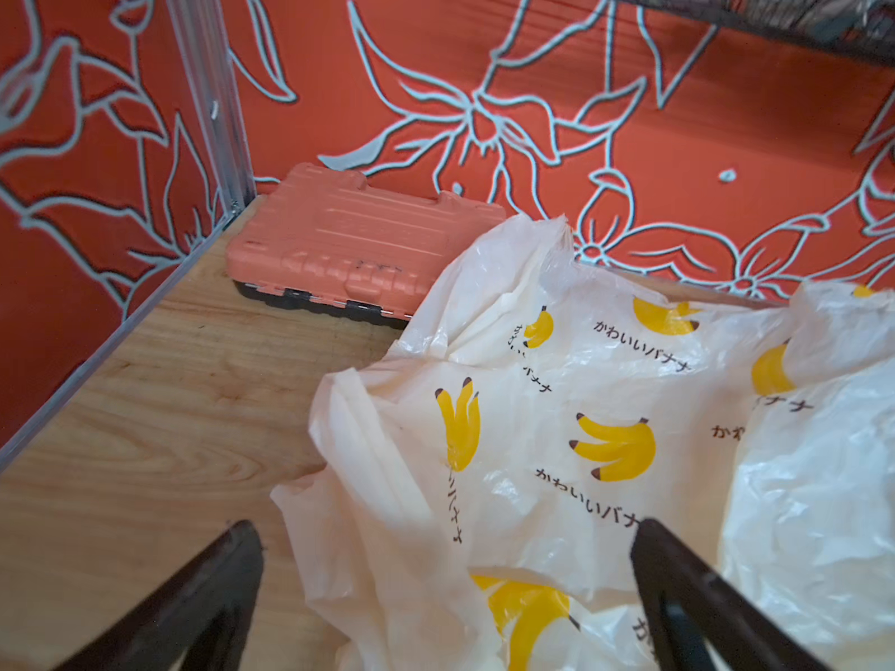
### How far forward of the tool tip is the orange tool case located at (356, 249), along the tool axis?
28.8 centimeters

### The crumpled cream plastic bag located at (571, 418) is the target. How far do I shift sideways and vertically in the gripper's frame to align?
right: 9.5 centimeters, down: 10.0 centimeters

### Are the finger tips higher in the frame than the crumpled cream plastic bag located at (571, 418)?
no

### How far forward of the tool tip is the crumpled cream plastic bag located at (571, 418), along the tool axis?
16.2 centimeters

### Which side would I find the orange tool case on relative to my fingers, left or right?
left

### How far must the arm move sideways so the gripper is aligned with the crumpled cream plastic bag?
right: 9.5 centimeters

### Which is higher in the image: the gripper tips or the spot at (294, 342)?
the spot at (294, 342)

